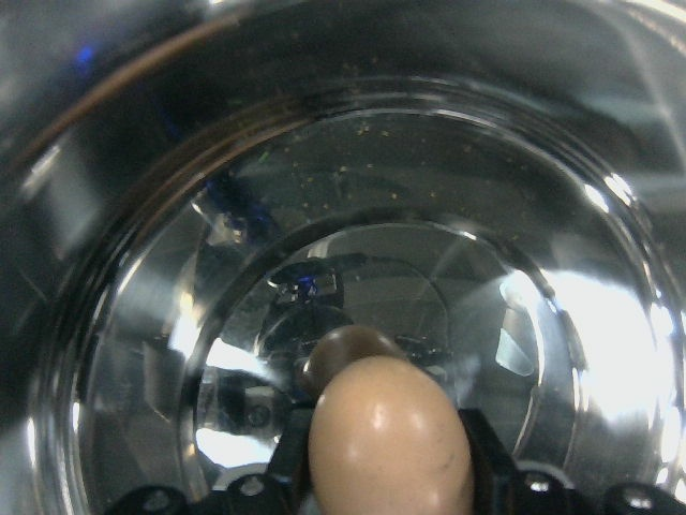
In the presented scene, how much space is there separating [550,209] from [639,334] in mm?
74

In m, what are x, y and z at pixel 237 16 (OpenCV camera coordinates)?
(-0.026, -0.058, 0.119)

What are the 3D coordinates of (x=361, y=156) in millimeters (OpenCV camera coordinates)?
(6, -44, 217)

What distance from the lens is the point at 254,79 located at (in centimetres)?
13.4

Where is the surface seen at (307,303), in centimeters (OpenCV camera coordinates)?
(-1.9, 2.1, 22.6)

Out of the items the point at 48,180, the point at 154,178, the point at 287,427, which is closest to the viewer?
the point at 48,180

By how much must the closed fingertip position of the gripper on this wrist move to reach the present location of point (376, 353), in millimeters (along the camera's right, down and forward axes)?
(-1, -21, 32)

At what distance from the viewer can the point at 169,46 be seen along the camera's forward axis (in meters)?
0.115

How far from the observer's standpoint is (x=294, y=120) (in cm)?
19.7

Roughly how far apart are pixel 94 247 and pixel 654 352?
243mm

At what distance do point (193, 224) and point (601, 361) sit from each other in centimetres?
19.9

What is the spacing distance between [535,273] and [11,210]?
0.684 ft

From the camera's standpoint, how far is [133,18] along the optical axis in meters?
0.102

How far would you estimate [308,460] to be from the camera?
0.446ft

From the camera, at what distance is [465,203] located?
22.7 cm

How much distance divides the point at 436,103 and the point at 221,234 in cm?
10.7

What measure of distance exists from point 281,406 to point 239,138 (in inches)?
4.49

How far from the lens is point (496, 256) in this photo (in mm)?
235

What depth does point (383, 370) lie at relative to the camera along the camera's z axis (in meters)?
0.153

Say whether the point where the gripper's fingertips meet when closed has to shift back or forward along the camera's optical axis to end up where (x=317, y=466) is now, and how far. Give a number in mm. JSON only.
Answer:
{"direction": "back", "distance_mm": 26}

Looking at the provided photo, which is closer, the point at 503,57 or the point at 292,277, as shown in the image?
the point at 503,57

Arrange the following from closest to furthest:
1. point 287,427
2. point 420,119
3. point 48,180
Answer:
point 48,180 < point 287,427 < point 420,119

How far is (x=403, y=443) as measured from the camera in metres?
0.136

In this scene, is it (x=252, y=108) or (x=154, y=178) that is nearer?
(x=252, y=108)

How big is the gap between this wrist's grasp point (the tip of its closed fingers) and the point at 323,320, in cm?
7.4

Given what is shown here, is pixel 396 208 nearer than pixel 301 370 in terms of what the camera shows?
No

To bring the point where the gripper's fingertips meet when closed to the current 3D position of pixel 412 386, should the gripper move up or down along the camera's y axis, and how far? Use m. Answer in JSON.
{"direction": "up", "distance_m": 0.020}
